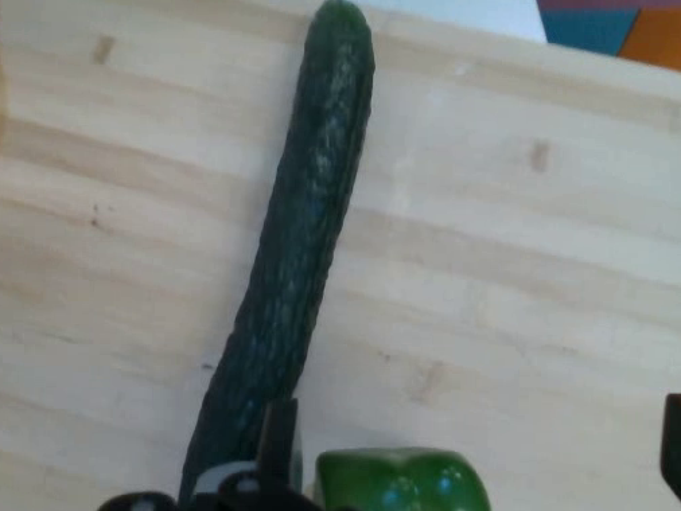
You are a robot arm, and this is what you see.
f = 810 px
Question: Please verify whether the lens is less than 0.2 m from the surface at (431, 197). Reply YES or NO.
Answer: NO

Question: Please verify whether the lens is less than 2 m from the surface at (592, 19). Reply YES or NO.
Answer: YES

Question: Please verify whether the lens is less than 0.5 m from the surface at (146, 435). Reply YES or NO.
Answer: YES

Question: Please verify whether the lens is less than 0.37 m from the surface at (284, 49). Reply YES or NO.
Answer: NO

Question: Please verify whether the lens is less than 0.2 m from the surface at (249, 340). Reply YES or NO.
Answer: NO

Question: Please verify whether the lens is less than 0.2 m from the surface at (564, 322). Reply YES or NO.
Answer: NO

